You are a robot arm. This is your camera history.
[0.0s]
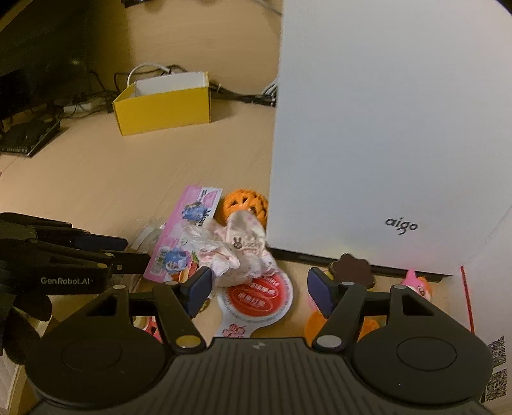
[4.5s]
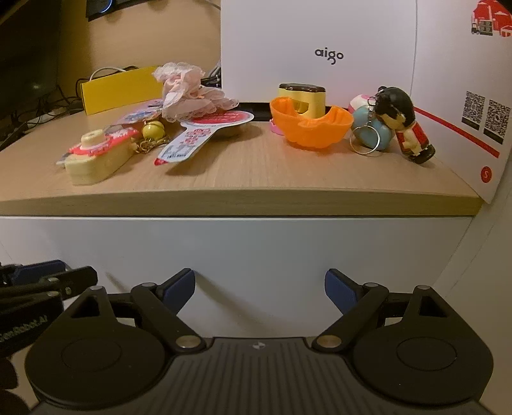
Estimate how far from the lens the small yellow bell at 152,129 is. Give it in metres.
It's about 0.167m away.

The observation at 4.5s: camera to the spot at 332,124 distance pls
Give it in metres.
0.152m or so.

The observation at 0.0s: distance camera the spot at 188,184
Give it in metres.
It's roughly 0.295m from the lens.

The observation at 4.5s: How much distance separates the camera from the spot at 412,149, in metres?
Around 0.159m.

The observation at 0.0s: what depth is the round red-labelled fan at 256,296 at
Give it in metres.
It's 0.178m away.

